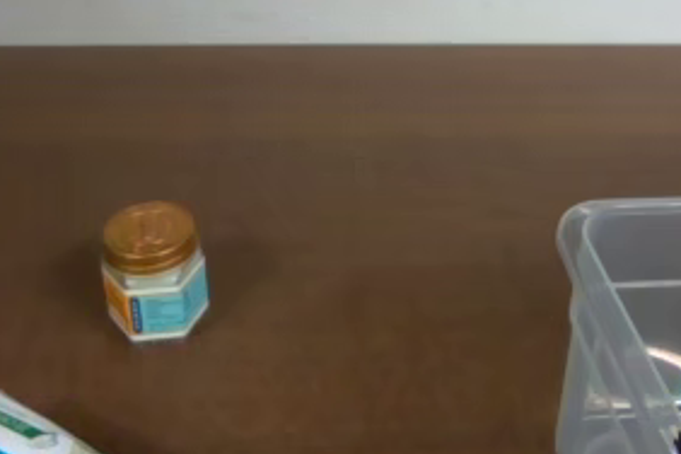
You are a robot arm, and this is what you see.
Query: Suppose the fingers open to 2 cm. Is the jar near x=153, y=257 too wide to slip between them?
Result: Yes.
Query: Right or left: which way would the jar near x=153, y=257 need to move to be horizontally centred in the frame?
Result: right
